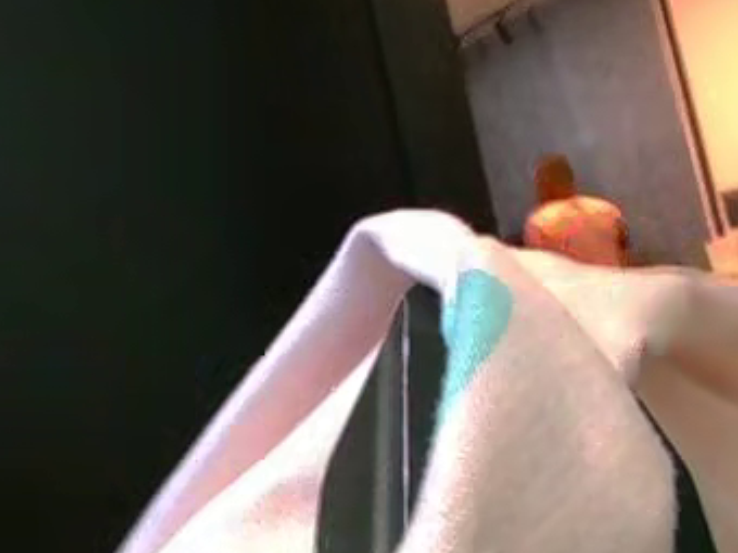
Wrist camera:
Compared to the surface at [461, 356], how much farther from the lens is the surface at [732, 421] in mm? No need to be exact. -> 38 mm
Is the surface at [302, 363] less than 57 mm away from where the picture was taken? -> No
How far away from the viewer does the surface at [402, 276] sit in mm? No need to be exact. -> 109 mm
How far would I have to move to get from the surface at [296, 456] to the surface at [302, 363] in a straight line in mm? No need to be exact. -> 17 mm
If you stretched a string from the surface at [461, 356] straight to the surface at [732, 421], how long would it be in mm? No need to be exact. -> 54 mm
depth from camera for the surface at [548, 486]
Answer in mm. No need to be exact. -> 64 mm
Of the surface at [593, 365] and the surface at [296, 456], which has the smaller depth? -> The surface at [593, 365]
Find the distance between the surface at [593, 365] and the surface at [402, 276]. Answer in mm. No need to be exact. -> 42 mm
